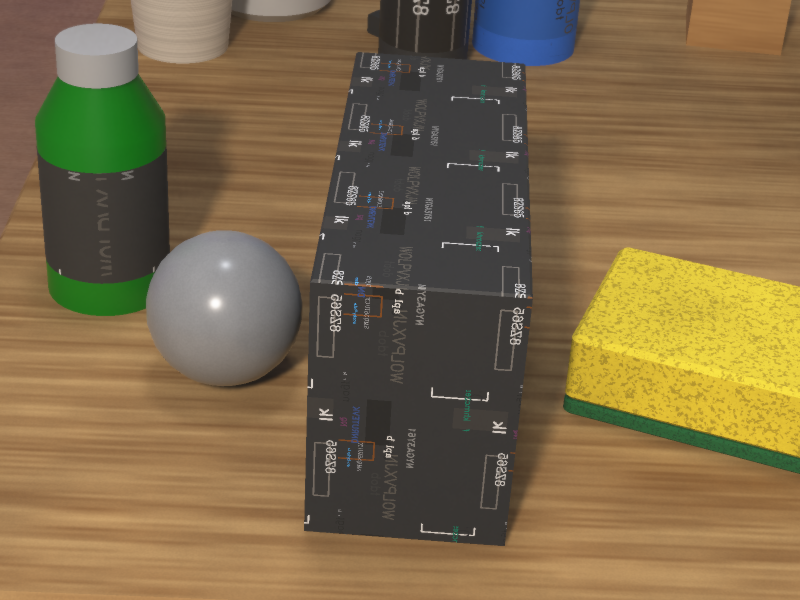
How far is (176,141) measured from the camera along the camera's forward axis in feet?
2.437

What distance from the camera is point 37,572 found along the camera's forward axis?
48.6 centimetres

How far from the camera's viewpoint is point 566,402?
0.570 metres

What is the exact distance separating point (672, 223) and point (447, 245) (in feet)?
0.809

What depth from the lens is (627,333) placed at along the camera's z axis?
21.94 inches

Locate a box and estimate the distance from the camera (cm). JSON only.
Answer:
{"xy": [421, 304], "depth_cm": 45.9}

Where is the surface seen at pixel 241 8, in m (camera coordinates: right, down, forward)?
(-0.088, -0.162, 0.867)

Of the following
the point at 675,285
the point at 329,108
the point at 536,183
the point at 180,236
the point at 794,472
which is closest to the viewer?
the point at 794,472

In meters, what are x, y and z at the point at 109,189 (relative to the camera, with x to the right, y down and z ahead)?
(-0.109, -0.041, 0.582)

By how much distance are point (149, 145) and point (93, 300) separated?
0.068 m

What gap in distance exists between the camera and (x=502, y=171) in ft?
1.713

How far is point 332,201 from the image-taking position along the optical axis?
49.8cm

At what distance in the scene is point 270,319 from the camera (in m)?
0.546

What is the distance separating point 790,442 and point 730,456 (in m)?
0.023

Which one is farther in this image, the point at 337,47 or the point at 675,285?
the point at 337,47

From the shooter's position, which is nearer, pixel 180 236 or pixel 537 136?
pixel 180 236

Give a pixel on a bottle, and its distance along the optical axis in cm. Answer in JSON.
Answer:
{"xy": [102, 174], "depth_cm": 57.8}

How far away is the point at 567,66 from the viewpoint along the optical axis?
84.3cm

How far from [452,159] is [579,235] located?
17.0cm
